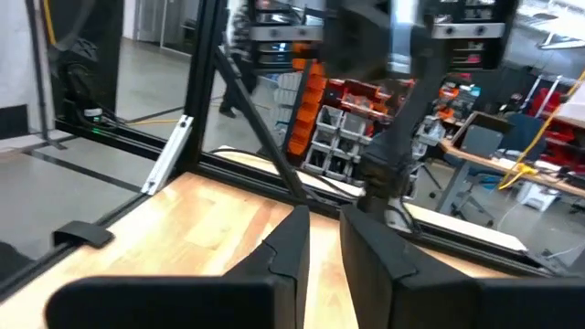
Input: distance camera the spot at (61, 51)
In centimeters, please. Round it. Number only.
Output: 50
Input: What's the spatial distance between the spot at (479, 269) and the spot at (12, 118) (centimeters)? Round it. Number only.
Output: 260
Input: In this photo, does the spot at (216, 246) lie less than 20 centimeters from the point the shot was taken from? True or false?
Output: False.
